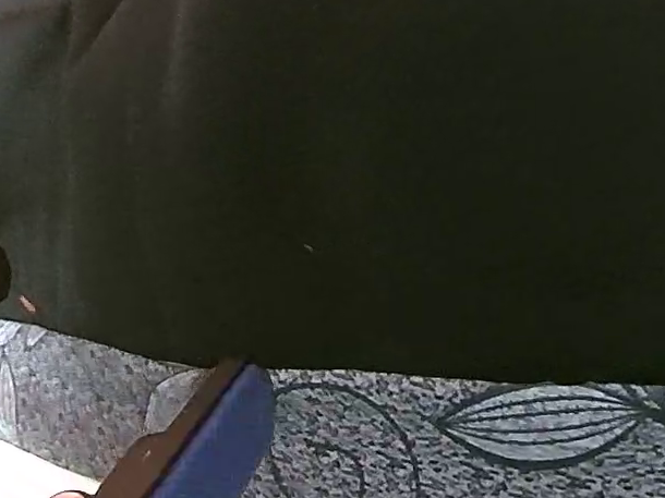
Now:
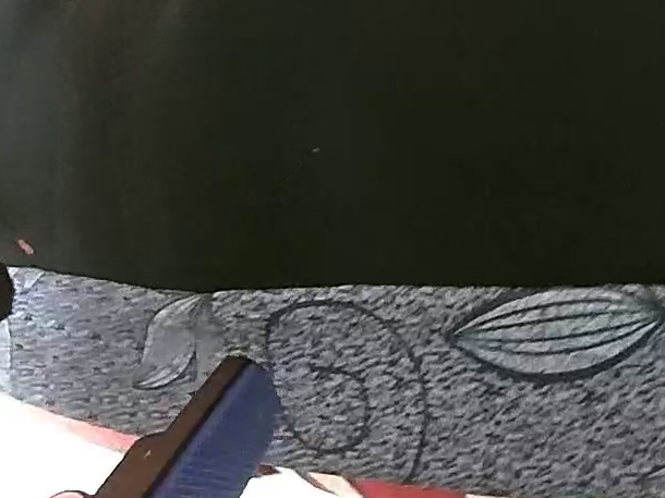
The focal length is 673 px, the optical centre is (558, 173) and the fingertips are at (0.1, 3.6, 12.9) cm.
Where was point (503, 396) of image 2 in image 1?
[491, 479]
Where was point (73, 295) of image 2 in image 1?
[76, 358]
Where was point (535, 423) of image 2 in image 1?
out of view
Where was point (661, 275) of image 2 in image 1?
[642, 375]
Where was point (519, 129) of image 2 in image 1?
[506, 233]
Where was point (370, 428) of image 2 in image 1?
out of view
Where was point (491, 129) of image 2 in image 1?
[478, 232]
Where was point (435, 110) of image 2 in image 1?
[424, 211]
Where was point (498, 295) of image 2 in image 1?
[486, 389]
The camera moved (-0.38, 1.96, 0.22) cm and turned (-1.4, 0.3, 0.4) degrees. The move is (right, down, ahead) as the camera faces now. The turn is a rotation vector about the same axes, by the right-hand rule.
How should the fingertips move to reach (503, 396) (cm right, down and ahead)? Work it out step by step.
In image 1: (491, 479)
Lens distortion: too large to triangulate
Depth by eye ≈ 15.8 cm
Right of the camera ≈ -1.3 cm
Down from the camera ≈ 5.4 cm
Offset = (right, down, depth) − fingertips = (-1.3, 5.4, 15.8) − (0.1, 3.6, 12.9) = (-1.4, 1.8, 2.9) cm
If I closed now, would that point be between the fingertips? no
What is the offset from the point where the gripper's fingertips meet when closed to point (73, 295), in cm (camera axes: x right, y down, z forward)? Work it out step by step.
In image 1: (76, 358)
Lens distortion: too large to triangulate
Depth by eye ≈ 18.9 cm
Right of the camera ≈ -17.1 cm
Down from the camera ≈ 4.3 cm
Offset = (right, down, depth) − fingertips = (-17.1, 4.3, 18.9) − (0.1, 3.6, 12.9) = (-17.2, 0.7, 6.0) cm
If I closed now, would that point be between the fingertips? no
